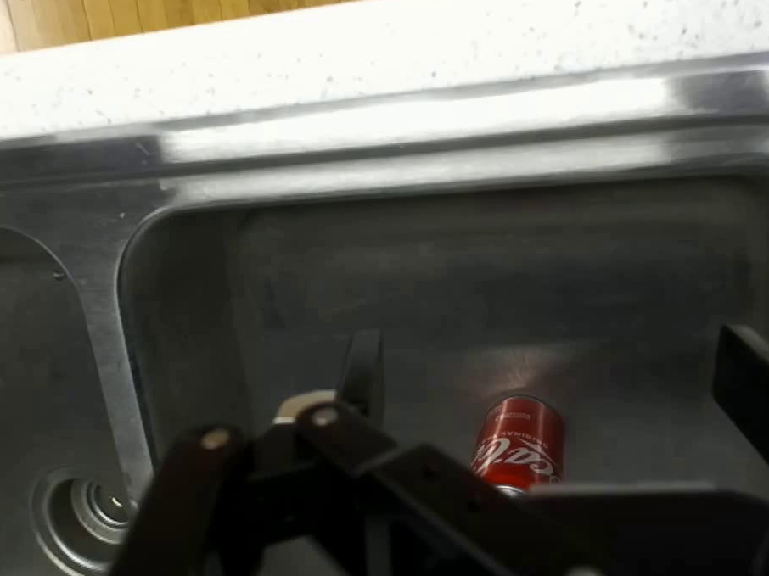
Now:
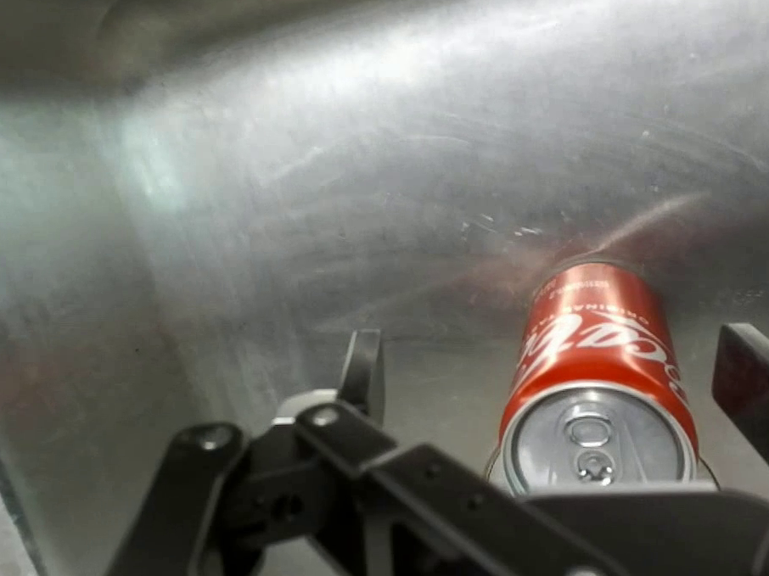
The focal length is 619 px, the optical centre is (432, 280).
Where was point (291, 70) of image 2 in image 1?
[349, 255]
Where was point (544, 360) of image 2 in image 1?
[485, 468]
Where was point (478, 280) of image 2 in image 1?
[451, 396]
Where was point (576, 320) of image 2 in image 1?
[506, 442]
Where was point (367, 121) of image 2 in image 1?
[393, 292]
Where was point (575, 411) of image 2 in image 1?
hidden
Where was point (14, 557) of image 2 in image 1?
hidden
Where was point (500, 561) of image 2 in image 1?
on the gripper
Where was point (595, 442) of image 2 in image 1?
hidden
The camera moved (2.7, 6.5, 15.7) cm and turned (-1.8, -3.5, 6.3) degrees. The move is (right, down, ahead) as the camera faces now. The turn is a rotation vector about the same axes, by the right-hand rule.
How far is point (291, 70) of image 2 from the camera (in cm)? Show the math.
Same point in image 1: (349, 255)
Lens distortion: small
Corrected for the turn = (349, 255) rotated by (1.8, 3.5, -6.3) degrees = (384, 243)
Parallax in y = 243 - 70 = 173 px
Pixels from centre = 243 - 280 = -37 px
Depth = (focal length · move down - pixels from centre · move ahead) / parallax = (619 · 6.5 - (-37) · 15.7) / 173 = (4023.5 - (-580.9)) / 173 = 4604.4 / 173 = 26.6 cm
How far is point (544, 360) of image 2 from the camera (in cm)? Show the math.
Same point in image 1: (485, 468)
Lens distortion: small
Corrected for the turn = (485, 468) rotated by (1.8, 3.5, -6.3) degrees = (542, 439)
Parallax in y = 439 - 360 = 79 px
Pixels from centre = 439 - 280 = 159 px
Depth = (focal length · move down - pixels from centre · move ahead) / parallax = (619 · 6.5 - 159 · 15.7) / 79 = (4023.5 - 2496.3) / 79 = 1527.2 / 79 = 19.3 cm
